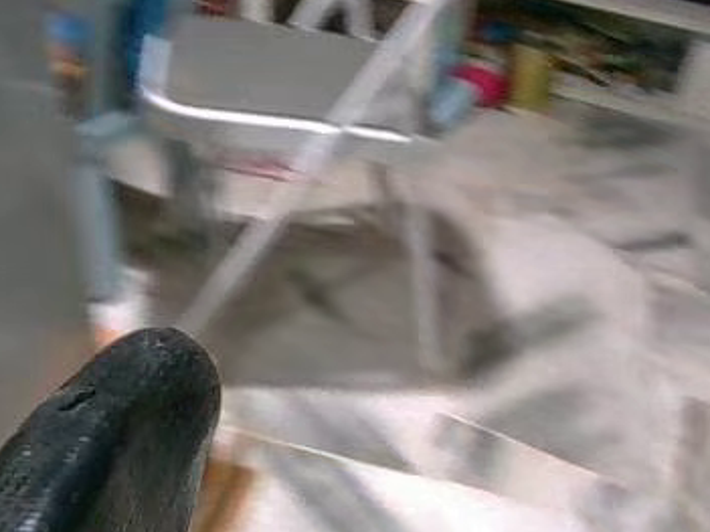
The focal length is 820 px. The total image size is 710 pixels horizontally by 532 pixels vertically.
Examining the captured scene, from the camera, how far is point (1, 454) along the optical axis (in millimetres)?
70

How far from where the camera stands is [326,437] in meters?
1.12

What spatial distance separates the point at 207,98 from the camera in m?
1.05

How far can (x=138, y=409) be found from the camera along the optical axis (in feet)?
0.26

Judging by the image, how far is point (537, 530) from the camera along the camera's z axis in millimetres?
1017

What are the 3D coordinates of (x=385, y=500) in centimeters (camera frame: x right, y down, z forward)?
(3.8, 30.5, 103.8)

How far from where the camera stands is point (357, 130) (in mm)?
1020

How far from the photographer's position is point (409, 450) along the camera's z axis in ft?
3.66

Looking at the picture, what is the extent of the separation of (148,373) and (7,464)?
0.02 m

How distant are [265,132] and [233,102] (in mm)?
64

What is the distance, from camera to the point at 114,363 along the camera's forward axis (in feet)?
0.28

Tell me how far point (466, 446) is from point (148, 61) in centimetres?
68.4

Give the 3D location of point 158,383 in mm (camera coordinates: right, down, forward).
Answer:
(-20, 12, 85)

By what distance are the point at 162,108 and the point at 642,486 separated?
0.80 metres

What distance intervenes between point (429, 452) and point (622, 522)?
275 mm

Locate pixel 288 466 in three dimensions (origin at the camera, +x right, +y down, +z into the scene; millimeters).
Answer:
(-89, 266, 1074)

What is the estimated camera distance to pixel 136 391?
0.08 m
